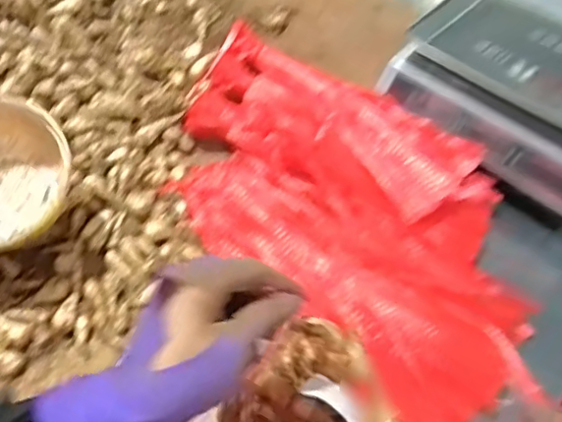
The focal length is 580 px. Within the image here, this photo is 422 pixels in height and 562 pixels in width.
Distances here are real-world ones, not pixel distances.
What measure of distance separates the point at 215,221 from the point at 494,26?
474 millimetres

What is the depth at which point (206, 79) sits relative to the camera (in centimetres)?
84.5

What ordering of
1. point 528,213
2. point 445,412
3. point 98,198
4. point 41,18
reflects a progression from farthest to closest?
point 528,213
point 41,18
point 98,198
point 445,412

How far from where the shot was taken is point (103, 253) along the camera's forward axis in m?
0.652

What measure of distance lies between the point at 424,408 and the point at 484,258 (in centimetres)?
23.4

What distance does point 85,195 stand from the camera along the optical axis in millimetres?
671

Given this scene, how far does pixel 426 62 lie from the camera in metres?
0.838

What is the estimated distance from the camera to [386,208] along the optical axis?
29.61 inches

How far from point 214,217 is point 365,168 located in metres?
0.204

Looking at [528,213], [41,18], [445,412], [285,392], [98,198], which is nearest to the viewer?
[285,392]

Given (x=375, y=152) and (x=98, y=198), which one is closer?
(x=98, y=198)

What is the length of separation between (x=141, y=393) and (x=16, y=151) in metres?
0.476

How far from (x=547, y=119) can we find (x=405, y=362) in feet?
1.224

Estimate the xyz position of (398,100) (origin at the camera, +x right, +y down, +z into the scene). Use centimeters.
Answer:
(15.6, -15.1, 84.3)

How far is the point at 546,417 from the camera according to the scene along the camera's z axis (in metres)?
0.295

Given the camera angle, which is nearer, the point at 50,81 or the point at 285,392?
the point at 285,392

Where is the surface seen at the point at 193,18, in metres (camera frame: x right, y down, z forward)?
(-0.147, -0.319, 0.955)

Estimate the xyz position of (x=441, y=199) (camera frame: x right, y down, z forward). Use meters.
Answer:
(0.186, -0.014, 0.742)

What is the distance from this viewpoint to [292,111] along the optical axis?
784mm

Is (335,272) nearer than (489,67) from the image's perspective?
Yes

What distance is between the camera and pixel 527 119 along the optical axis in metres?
0.805

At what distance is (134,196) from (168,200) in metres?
0.043

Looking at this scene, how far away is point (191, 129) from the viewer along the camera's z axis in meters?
0.777
